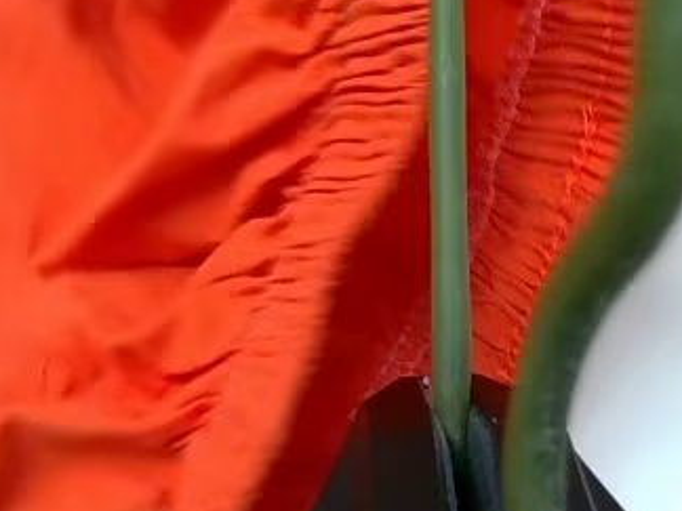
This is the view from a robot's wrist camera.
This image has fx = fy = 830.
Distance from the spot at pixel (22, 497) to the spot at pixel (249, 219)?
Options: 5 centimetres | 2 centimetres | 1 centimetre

5 centimetres

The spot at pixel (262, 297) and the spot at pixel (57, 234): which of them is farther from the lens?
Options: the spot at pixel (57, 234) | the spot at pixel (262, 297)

the spot at pixel (57, 234)

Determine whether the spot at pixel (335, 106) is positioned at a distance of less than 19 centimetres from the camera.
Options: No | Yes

Yes

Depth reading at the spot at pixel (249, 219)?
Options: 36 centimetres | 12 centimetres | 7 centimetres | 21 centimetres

12 centimetres

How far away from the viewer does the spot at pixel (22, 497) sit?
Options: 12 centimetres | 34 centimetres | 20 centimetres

12 centimetres

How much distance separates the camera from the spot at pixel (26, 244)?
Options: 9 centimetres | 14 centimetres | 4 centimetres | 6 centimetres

14 centimetres

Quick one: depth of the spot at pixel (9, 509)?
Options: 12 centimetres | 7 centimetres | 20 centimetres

12 centimetres

